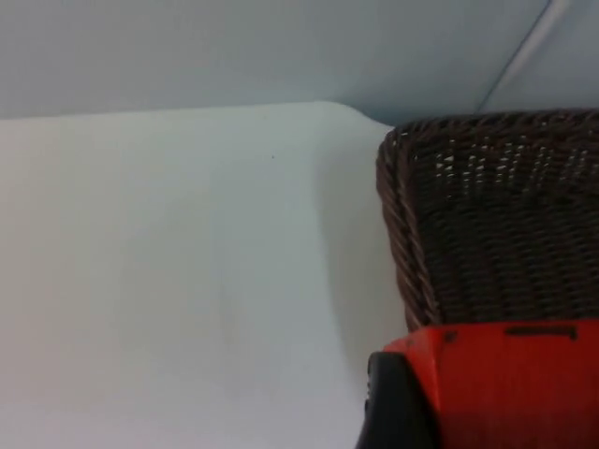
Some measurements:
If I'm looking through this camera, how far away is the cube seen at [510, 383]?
around 9.0 centimetres
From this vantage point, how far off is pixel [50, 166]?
around 37.3 centimetres
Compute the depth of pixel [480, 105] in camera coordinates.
around 46.7 centimetres
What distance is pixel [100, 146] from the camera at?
around 38.4 centimetres
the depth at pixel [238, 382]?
around 33.4 centimetres
